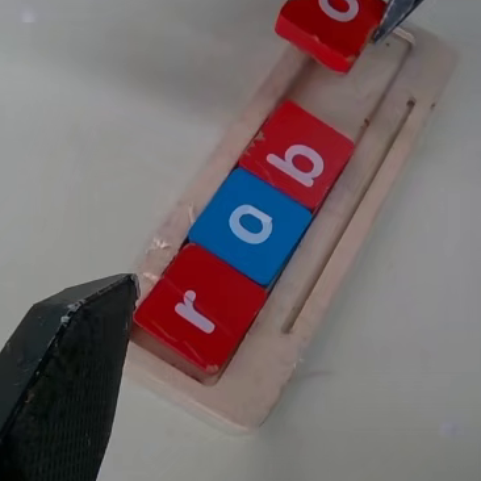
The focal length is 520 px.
**Question:** What depth would a depth sensor at the camera report for the blue block at (250, 226) in metres?
**Answer:** Roughly 0.169m.

**Question:** I'm curious how wide the blue block at (250, 226) is. Answer in metres.
**Answer:** Roughly 0.031m.

**Question:** To pick up the red block at (297, 154), how wide is it across in metres?
**Answer:** Roughly 0.031m.

**Question:** I'm wondering how far the red block at (297, 154) is from the blue block at (250, 226). Answer in metres.
**Answer:** Roughly 0.031m.

